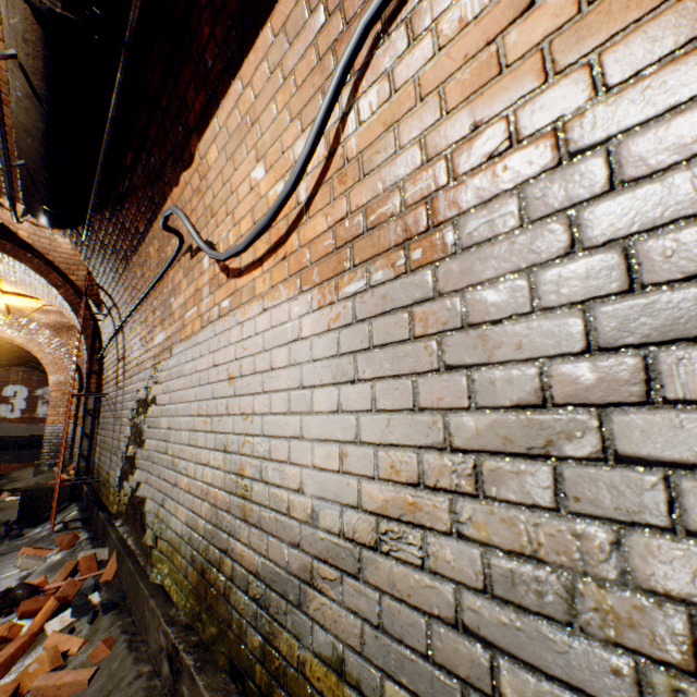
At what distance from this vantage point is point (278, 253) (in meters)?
1.53

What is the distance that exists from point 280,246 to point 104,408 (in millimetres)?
5885

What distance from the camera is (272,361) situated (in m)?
1.49

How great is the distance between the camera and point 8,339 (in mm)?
10305

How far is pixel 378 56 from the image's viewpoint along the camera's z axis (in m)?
1.08

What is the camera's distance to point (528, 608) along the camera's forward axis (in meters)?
0.65

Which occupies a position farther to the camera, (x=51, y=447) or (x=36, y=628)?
(x=51, y=447)

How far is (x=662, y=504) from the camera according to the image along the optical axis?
1.72 ft

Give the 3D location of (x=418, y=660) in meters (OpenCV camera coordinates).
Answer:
(0.16, 0.72, 0.81)

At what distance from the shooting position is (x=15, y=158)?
3898mm

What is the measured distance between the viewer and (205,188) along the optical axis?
221cm

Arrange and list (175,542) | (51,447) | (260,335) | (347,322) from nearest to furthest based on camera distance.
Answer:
(347,322)
(260,335)
(175,542)
(51,447)

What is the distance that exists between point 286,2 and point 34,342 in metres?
12.9

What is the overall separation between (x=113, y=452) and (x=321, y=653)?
15.1 feet

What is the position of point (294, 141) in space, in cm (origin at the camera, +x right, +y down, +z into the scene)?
(-22, -86, 145)

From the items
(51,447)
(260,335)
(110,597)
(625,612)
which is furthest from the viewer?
(51,447)

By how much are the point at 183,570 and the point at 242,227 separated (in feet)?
6.62

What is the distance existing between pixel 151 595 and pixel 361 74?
2964 millimetres

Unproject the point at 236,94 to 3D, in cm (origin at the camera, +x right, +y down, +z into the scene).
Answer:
(-56, -129, 176)

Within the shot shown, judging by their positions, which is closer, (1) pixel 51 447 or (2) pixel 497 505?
(2) pixel 497 505

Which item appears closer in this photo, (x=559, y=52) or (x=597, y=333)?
(x=597, y=333)

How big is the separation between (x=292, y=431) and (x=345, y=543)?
44 centimetres

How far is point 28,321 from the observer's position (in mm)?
10320
